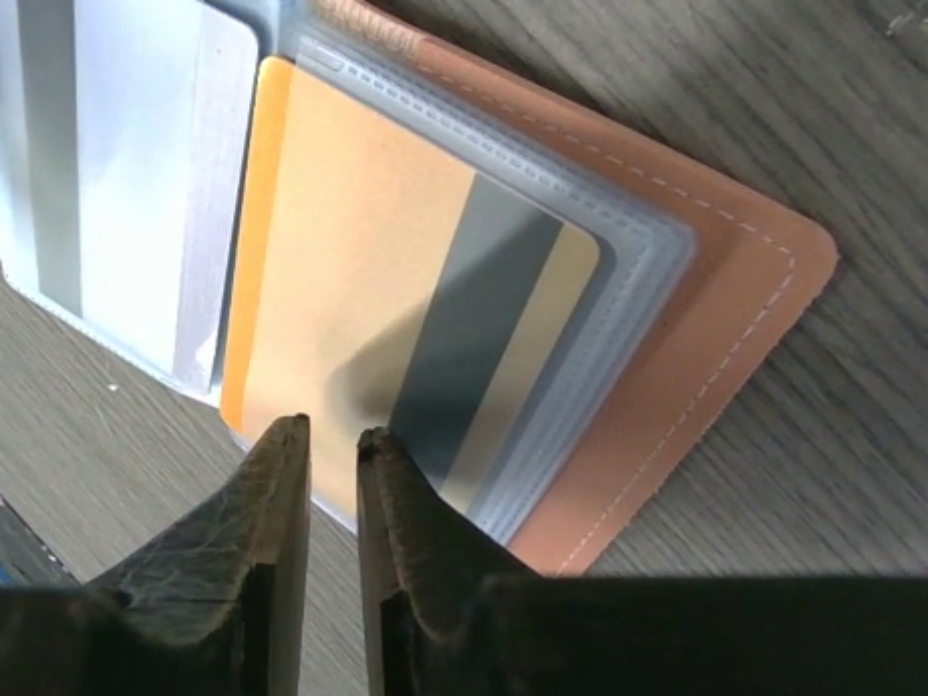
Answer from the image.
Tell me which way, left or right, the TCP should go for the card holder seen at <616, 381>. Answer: The card holder seen at <616, 381>? right.
